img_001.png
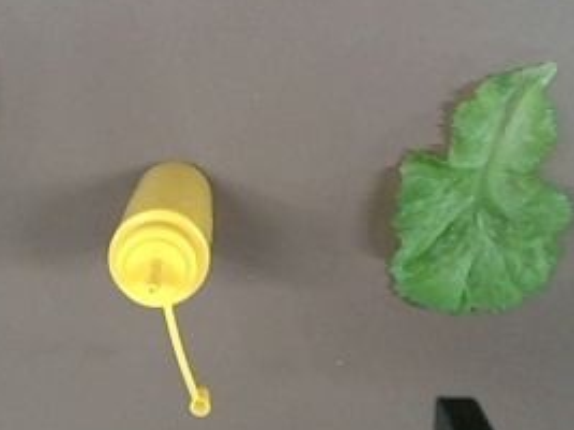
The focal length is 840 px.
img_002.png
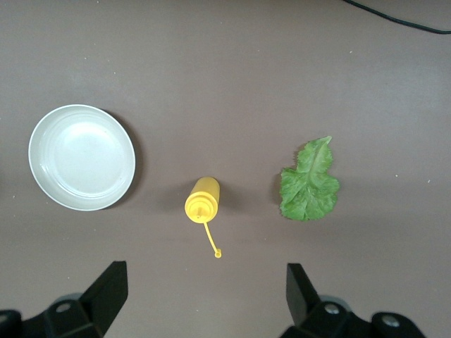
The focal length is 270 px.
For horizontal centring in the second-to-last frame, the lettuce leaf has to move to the left.
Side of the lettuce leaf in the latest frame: right.
